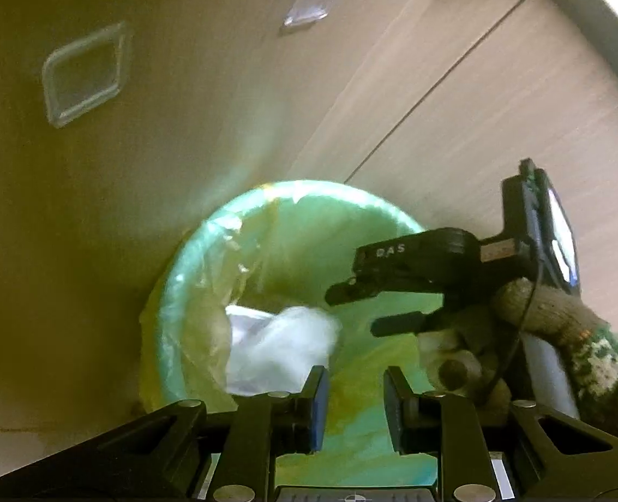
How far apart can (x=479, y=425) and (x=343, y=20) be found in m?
0.184

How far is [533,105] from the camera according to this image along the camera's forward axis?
0.890 ft

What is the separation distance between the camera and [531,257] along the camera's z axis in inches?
6.96

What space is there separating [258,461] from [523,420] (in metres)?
0.058

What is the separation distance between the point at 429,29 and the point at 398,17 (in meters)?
0.054

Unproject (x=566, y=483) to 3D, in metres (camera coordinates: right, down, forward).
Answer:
(0.043, 0.039, 0.051)

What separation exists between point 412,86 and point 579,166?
0.508 ft

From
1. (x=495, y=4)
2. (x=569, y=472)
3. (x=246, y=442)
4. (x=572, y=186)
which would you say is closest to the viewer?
(x=569, y=472)

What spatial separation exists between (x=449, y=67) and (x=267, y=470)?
31.8cm

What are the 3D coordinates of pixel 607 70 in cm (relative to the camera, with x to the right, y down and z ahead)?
(20.7, -13.5, 21.3)

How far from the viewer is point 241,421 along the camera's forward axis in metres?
0.085

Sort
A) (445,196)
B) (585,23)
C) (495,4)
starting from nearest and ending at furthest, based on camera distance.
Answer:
(585,23) < (495,4) < (445,196)

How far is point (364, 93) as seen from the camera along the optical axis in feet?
1.035

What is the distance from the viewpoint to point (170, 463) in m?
0.066

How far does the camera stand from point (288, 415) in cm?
9.5

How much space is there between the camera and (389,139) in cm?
37.4

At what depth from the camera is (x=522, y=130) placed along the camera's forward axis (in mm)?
290

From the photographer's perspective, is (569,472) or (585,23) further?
(585,23)

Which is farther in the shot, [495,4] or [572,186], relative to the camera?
[572,186]

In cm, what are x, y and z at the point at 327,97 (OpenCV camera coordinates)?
(1.1, -10.8, 27.4)

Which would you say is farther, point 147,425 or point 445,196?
point 445,196

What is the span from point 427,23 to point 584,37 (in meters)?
0.115

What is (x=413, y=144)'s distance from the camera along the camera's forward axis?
36.3 centimetres
